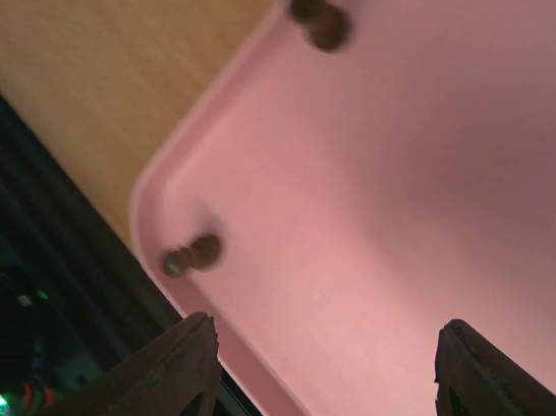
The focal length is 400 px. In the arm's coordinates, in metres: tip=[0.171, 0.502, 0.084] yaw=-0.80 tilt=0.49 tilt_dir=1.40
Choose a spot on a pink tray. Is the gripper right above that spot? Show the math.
Pink tray: pixel (394, 185)
Spot straight below the gripper: (379, 276)
Error right in the picture ≈ 0.005 m
Error up in the picture ≈ 0.035 m
Picture right, in the arm's axes = (cos(yaw), sin(yaw)) = (cos(-0.80), sin(-0.80)) = (0.697, -0.717)
Picture up, in the arm's axes = (-sin(yaw), cos(yaw)) = (0.717, 0.697)
Move = error right * picture right + error up * picture up = 0.005 * (0.697, -0.717) + 0.035 * (0.717, 0.697) = (0.029, 0.021) m
New position = tip + move = (0.171, 0.502) + (0.029, 0.021) = (0.200, 0.523) m
Length of the move = sqrt(0.029^2 + 0.021^2) = 0.036 m
Lined up (within 0.02 m)? 0.036 >= 0.02, so no
